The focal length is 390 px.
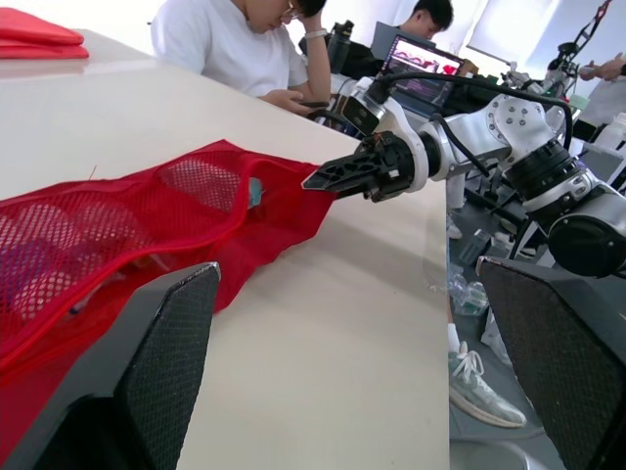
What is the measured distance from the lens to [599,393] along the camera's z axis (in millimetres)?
62

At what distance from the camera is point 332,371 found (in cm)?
25.2

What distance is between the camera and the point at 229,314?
0.261 m

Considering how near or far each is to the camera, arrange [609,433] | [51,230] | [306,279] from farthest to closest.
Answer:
[306,279] → [51,230] → [609,433]

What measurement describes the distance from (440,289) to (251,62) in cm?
85.0

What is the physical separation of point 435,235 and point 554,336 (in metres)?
0.402

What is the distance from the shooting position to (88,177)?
325mm

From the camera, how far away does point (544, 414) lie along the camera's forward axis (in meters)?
0.076

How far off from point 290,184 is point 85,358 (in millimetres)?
301

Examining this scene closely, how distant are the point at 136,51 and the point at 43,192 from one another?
645mm

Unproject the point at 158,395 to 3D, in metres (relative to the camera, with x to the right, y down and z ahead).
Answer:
(-0.027, 0.027, 0.066)

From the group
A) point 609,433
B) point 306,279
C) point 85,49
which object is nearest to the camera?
point 609,433

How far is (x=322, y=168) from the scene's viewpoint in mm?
350

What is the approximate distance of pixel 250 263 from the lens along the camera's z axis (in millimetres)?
294

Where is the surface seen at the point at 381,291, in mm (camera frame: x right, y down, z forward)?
(60, 48, 341)

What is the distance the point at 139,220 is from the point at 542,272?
25.6cm

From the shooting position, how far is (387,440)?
0.739 ft

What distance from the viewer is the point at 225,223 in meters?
0.294

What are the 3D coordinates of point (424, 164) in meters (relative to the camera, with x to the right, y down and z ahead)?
(0.099, -0.065, 0.346)

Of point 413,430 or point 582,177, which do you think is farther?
point 582,177

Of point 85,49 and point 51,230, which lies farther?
point 85,49

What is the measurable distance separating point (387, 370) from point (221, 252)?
0.145 metres

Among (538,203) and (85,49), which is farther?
(85,49)
